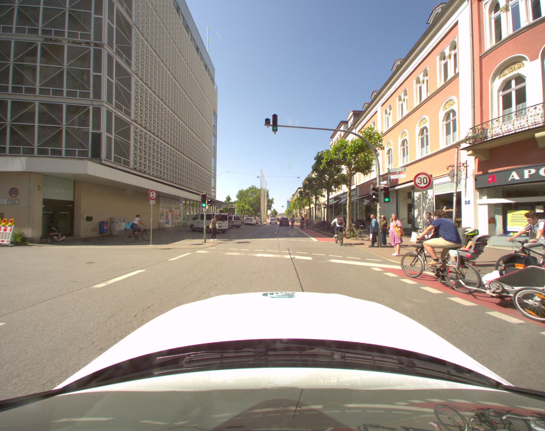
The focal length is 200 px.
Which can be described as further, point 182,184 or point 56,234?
point 182,184

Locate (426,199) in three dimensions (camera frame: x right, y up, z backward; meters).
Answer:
(11.07, 1.10, -14.44)

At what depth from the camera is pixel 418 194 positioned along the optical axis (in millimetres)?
15355

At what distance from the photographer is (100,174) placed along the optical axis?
41.6 ft

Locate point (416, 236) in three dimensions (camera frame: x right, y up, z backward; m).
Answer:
(3.68, -0.53, -5.15)

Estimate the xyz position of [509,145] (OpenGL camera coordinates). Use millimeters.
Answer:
(10885, 3156, -9146)

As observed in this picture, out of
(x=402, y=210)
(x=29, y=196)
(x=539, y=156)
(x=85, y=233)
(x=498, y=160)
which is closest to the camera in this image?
(x=539, y=156)

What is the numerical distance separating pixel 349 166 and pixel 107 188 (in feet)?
62.8

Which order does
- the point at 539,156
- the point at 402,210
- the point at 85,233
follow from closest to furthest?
1. the point at 539,156
2. the point at 85,233
3. the point at 402,210

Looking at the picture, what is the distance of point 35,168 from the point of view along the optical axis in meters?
11.4

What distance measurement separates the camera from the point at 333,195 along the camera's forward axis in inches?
1545

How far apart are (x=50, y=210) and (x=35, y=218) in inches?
160

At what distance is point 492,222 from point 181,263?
48.8 feet

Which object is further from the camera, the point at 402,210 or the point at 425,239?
the point at 402,210

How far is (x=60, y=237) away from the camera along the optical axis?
503 inches

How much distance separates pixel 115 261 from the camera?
24.6ft

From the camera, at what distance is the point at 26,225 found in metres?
11.7

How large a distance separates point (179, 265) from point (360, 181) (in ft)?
80.5

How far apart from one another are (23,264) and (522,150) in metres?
20.0

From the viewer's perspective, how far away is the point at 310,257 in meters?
7.55

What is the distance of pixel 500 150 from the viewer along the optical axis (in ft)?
31.1

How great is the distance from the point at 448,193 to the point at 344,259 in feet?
36.3

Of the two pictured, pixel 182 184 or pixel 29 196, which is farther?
pixel 182 184
